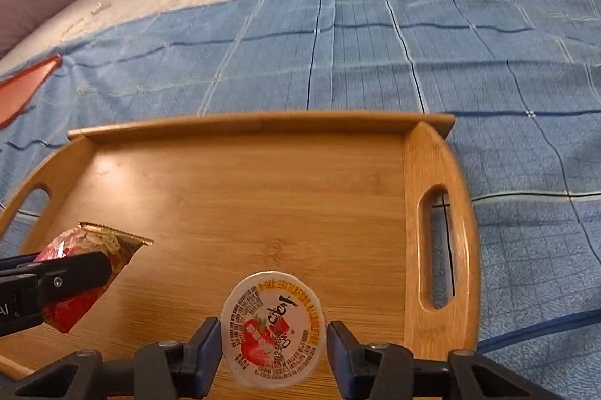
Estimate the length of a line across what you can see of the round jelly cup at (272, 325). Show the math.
Real size ≈ 4.4 cm
Opposite edges: (267, 271), (278, 388)
Size in pixels = √((278 - 267)² + (388 - 271)²) = 118 px
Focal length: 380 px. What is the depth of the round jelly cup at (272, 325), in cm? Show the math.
Depth = focal length · real size / size in pixels = 380 · 4.4 / 118 = 14.2 cm
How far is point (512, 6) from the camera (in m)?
0.432
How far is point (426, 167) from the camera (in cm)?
24.1
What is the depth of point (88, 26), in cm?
77.4
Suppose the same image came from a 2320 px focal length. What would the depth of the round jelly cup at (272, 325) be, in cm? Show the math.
Depth = focal length · real size / size in pixels = 2320 · 4.4 / 118 = 86.5 cm
